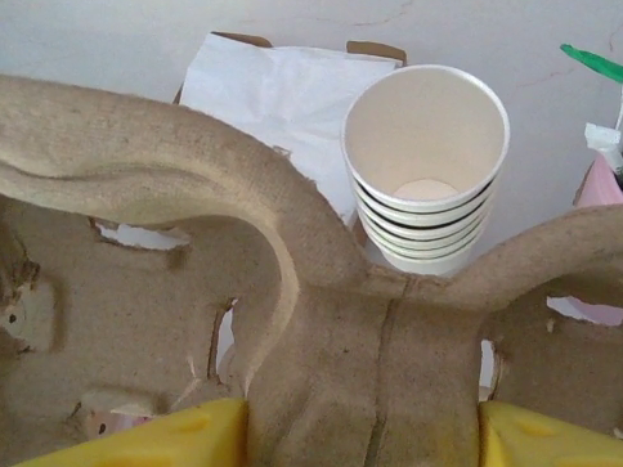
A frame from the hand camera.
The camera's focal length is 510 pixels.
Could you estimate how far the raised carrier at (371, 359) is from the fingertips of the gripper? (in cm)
1.9 cm in a straight line.

